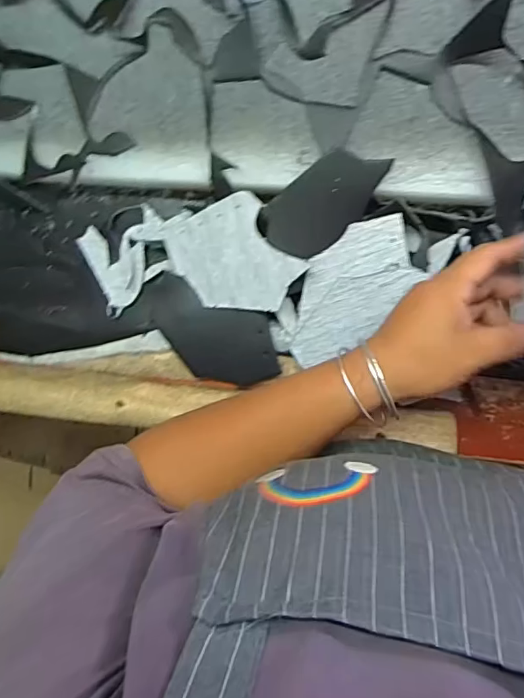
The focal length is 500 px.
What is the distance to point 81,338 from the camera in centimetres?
49.6

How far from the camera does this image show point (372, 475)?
0.261 metres

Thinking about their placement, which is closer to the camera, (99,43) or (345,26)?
(345,26)

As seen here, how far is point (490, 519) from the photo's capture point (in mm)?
244

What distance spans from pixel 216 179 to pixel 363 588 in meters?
0.354

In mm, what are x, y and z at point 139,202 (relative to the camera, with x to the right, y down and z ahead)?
(-122, -145, 498)

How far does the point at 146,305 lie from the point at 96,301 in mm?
52

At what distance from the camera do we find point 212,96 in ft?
1.438

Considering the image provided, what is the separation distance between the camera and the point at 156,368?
19.08 inches

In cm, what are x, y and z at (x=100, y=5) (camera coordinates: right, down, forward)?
(-14.5, -30.8, 44.9)

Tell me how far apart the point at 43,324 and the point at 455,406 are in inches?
15.77

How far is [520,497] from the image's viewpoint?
10.25 inches

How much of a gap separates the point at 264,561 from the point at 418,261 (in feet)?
0.963

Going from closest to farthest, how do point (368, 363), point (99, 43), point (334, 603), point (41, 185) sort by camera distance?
point (334, 603) < point (368, 363) < point (99, 43) < point (41, 185)

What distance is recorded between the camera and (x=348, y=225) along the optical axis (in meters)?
0.430

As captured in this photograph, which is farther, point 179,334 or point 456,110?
point 179,334

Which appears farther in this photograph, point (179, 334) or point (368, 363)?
point (179, 334)

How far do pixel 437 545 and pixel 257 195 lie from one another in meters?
0.317

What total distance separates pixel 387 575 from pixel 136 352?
339mm

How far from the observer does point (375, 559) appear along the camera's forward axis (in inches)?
8.45

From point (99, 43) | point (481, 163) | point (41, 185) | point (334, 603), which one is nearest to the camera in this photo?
point (334, 603)

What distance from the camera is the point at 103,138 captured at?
0.464 meters

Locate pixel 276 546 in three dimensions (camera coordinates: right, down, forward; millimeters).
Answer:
(7, 89, 225)
